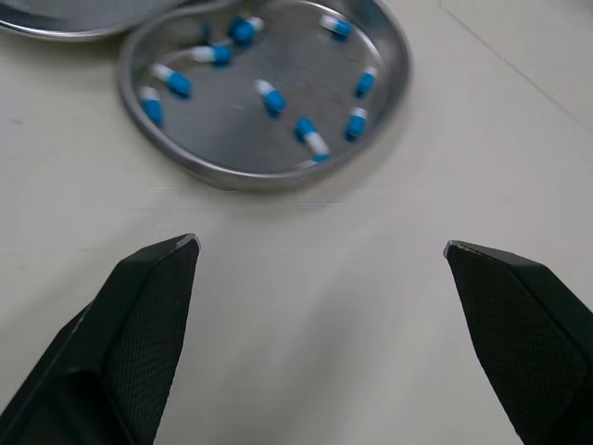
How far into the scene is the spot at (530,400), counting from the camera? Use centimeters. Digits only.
6.7

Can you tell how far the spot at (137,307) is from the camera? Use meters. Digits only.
0.063

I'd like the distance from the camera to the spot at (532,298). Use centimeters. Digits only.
6.6

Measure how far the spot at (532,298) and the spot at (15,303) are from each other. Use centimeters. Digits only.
16.6

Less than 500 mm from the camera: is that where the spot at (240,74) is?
yes

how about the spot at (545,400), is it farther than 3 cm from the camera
yes

